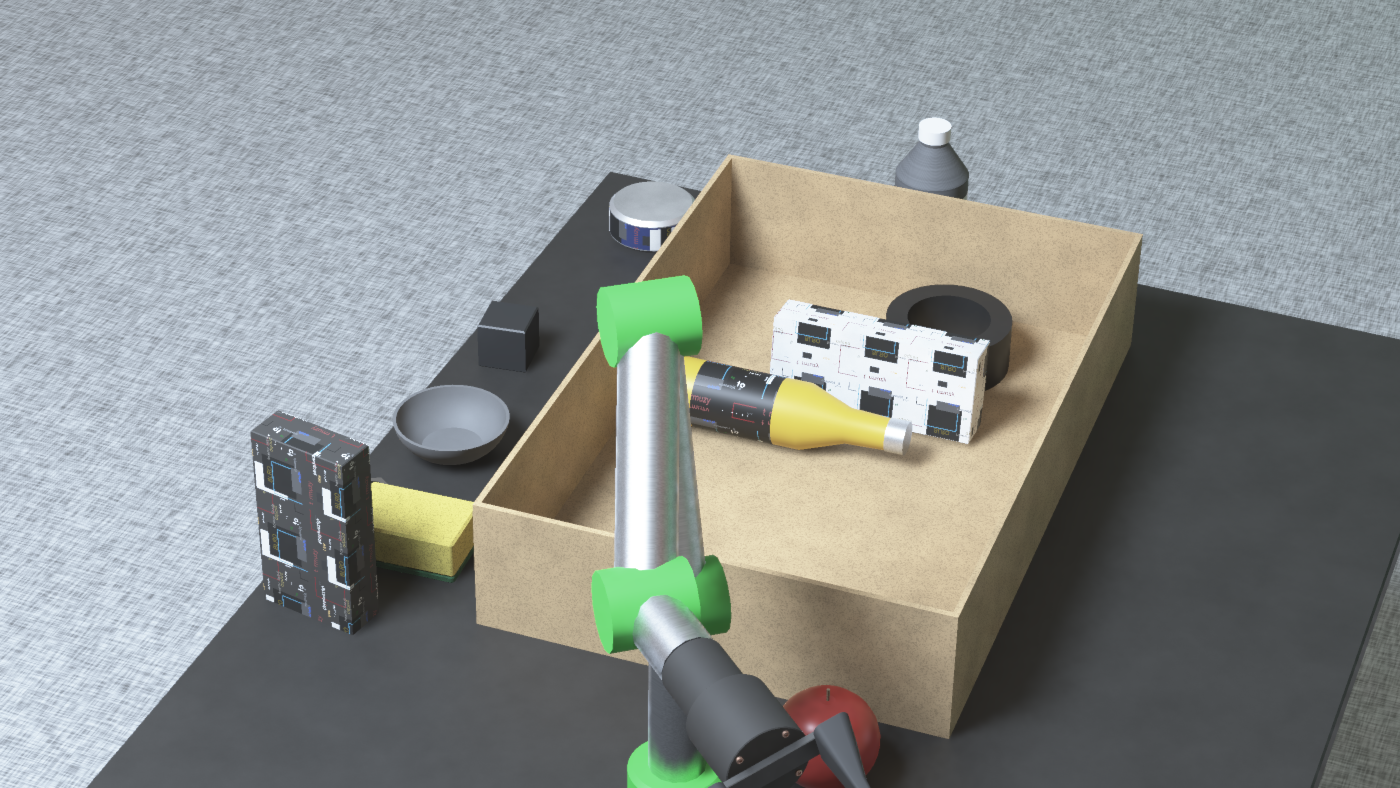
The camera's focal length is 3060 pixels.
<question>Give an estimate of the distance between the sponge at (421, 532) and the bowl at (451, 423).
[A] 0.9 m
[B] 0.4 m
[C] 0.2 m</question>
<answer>C</answer>
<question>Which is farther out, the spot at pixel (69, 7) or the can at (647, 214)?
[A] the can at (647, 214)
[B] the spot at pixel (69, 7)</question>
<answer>B</answer>
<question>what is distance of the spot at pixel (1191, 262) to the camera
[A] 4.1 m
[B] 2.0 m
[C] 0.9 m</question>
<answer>A</answer>
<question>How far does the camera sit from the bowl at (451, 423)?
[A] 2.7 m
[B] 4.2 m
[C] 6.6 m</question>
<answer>A</answer>
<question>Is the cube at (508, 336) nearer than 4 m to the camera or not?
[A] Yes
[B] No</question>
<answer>A</answer>
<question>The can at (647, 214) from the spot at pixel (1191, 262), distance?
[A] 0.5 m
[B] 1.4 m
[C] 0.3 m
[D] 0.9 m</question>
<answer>B</answer>
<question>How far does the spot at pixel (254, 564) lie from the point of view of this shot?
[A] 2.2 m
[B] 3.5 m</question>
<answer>B</answer>
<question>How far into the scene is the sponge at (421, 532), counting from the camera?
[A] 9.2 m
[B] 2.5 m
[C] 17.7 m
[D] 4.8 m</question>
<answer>B</answer>
